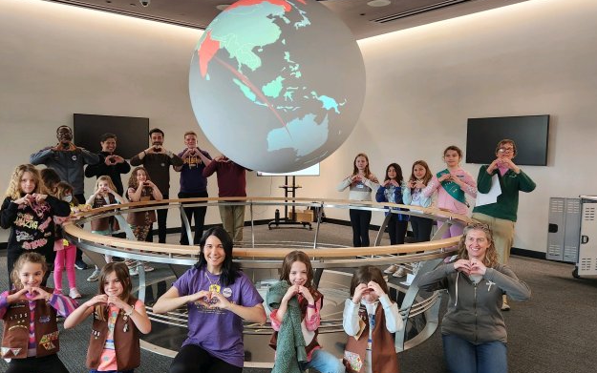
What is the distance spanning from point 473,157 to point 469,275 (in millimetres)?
5947

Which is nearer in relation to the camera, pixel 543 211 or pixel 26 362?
pixel 26 362

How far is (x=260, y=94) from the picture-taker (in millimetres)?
3020

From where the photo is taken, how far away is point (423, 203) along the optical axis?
6.30 meters

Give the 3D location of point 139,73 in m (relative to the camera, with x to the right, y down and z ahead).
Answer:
(-3.11, -2.21, 9.50)

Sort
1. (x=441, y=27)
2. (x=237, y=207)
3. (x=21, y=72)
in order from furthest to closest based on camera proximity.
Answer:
(x=441, y=27)
(x=21, y=72)
(x=237, y=207)

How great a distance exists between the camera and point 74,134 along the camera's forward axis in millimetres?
8642

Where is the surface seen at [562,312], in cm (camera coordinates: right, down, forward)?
(287, 138, 547)

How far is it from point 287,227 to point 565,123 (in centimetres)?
570

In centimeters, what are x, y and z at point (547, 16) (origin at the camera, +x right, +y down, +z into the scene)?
(402, -275, 819)

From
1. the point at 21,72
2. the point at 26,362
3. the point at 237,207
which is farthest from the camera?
the point at 21,72

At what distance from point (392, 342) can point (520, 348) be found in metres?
1.85

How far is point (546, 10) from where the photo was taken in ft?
26.9

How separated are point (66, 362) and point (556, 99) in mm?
7919

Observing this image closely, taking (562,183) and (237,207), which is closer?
(237,207)

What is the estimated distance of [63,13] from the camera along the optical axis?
27.6 feet

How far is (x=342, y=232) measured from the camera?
10433 mm

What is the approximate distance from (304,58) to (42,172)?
3458 millimetres

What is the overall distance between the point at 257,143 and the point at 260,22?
2.52ft

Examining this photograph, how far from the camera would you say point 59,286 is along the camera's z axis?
527cm

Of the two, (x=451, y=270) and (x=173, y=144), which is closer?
(x=451, y=270)

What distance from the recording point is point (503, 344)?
3.65 meters

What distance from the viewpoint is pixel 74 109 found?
8.68 m
